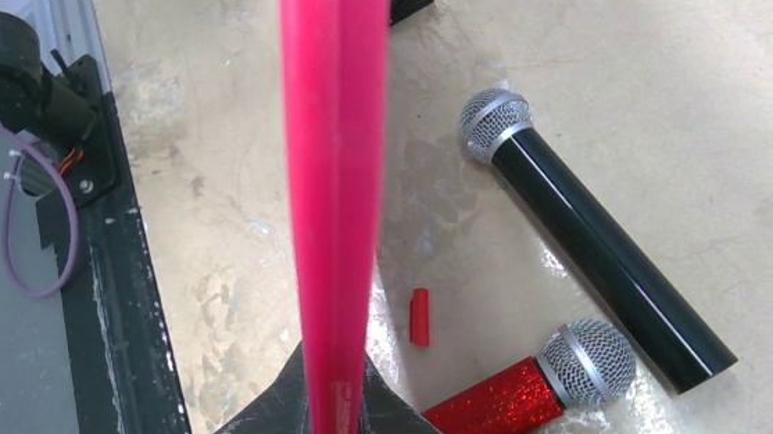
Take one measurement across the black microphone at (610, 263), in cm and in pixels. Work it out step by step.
Physical size: about 22.3 cm
Opposite edges: (473, 97), (705, 379)
Size in the image = sqrt((705 - 473)^2 + (379 - 97)^2) = 365 px
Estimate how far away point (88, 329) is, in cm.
52.2
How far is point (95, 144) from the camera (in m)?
0.58
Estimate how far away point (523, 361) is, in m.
0.33
